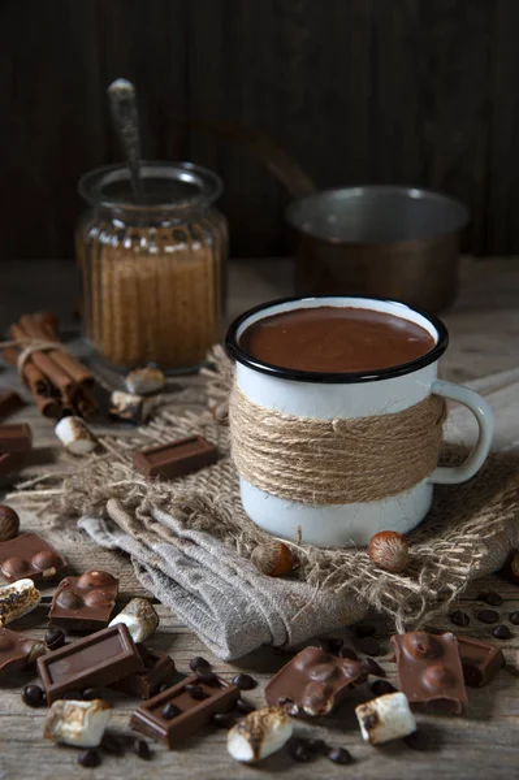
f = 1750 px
* **the hot chocolate in mug at pixel (349, 390) width (real):** 9 centimeters
* **the dark chocolate piece at pixel (186, 707) major axis length:** 4 centimeters
* **the glass jar at pixel (154, 264) measured width:** 7 centimeters
* **the glass jar at pixel (154, 264) estimated length:** 10 centimeters
* **the twine wrapped around mug at pixel (336, 453) longest dimension:** 8 centimeters
* **the dark chocolate piece at pixel (186, 707) width (real):** 2 centimeters
